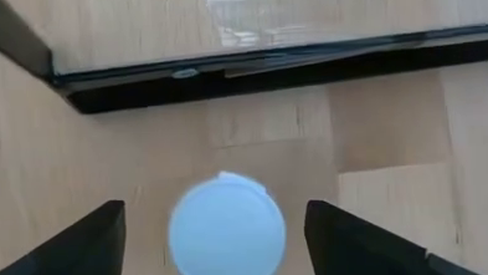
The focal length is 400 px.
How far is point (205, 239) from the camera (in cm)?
8.8
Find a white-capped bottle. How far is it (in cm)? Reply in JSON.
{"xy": [225, 235], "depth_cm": 8.8}
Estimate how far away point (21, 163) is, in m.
0.146
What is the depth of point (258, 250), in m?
0.088
